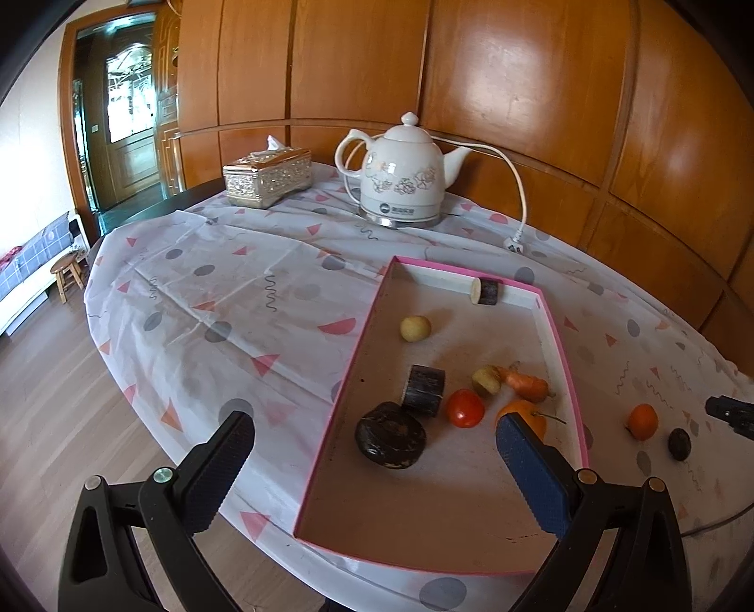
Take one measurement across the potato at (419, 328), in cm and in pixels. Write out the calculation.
Real size ≈ 2.8 cm
Opposite edges: (400, 330), (431, 327)
Size in the image = √((431 - 400)² + (330 - 327)²) = 31 px
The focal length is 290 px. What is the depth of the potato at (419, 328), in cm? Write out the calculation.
Distance = focal length × real size / size in the image = 290 × 2.8 / 31 = 26.2 cm
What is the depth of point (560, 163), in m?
0.382
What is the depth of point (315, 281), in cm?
33.7
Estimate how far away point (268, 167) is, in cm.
47.0
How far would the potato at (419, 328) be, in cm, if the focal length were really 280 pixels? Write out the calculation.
Distance = focal length × real size / size in the image = 280 × 2.8 / 31 = 25.3 cm
